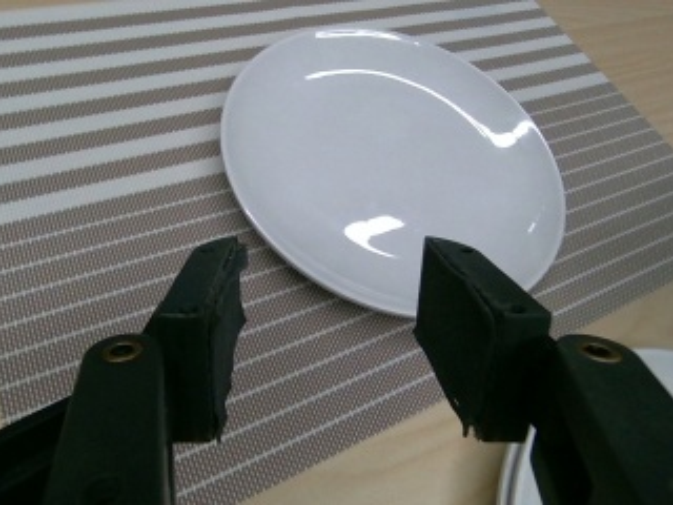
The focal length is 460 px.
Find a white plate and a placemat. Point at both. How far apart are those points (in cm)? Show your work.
White plate: at (385, 152), depth: about 27.4 cm
Placemat: at (83, 87), depth: about 25.8 cm
Gap in the image plane: about 17.8 cm
Depth gap = 27.4 - 25.8 = 1.6 cm
Straight-line distance = sqrt(gap in the image plane^2 + depth gap^2) = sqrt(17.8^2 + 1.6^2) = 17.9 cm
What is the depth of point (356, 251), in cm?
23.7
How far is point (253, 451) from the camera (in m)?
0.189
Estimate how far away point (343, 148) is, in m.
0.270
